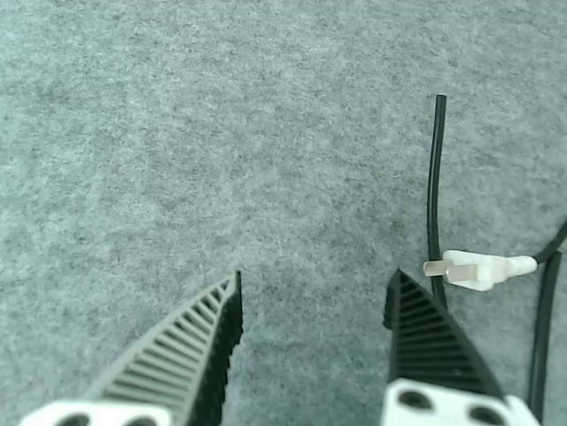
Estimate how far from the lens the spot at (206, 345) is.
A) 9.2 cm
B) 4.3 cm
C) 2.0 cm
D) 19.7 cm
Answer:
A
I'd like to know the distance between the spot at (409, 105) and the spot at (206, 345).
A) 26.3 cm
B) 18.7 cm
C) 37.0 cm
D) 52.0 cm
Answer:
B
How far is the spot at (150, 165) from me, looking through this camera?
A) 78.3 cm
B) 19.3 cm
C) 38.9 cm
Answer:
B
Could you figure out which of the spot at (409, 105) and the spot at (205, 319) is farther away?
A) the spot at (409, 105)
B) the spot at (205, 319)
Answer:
A
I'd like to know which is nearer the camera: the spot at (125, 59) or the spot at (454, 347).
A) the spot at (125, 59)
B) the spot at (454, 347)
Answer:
B
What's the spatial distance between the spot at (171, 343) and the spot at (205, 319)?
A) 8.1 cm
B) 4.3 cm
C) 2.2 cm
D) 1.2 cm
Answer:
D
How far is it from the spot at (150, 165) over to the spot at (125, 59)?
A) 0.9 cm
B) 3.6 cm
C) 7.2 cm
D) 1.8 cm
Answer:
C
